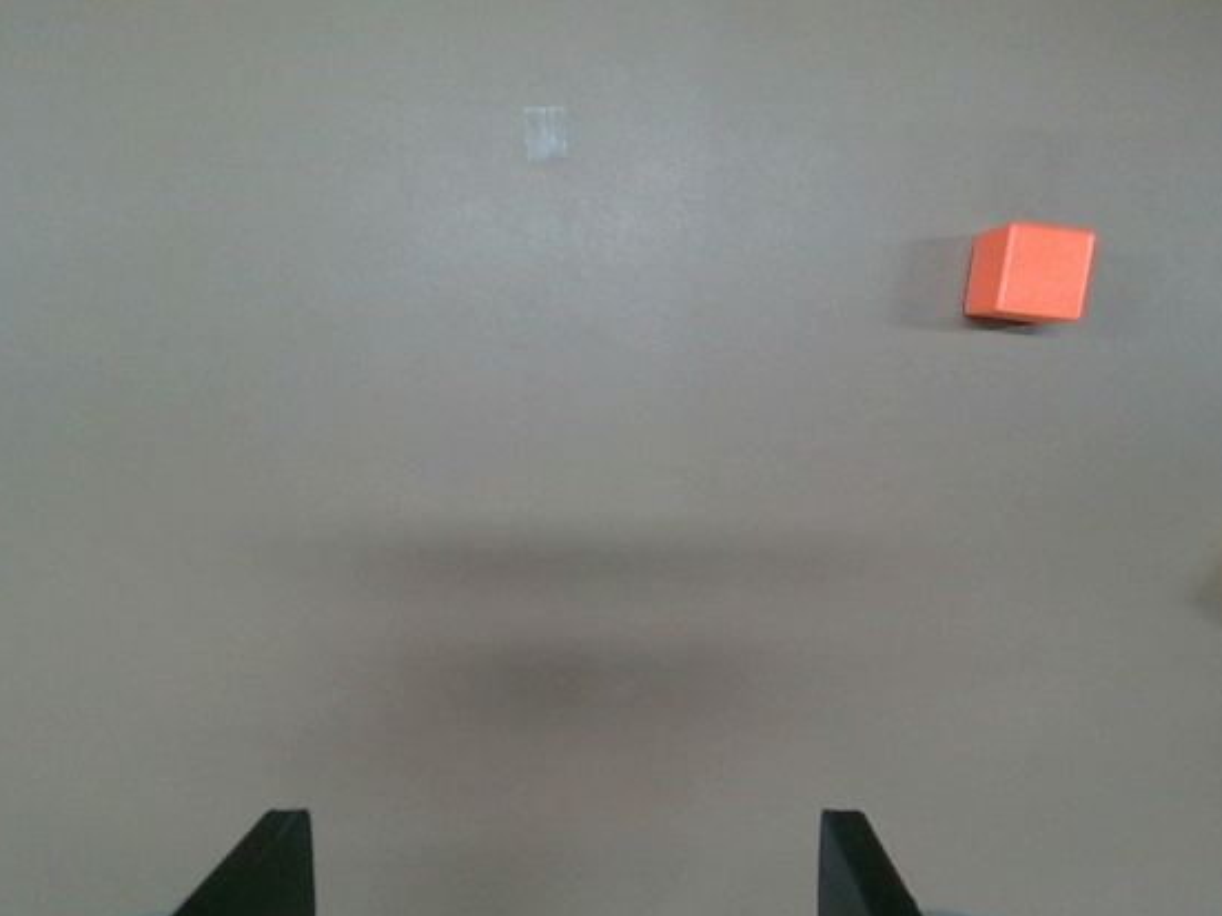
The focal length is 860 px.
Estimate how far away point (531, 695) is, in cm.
56.1
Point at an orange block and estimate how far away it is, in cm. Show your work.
Pixel: (1027, 267)
Edges: (972, 265), (1088, 280)
Span in pixels = sqrt((1088 - 972)^2 + (280 - 265)^2) = 117 px
Real span ≈ 6.3 cm
Distance from the camera = focal length * real span / span in pixels = 860 * 6.3 / 117 = 46.3 cm
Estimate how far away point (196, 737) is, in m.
0.56
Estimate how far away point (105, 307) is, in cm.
51.1
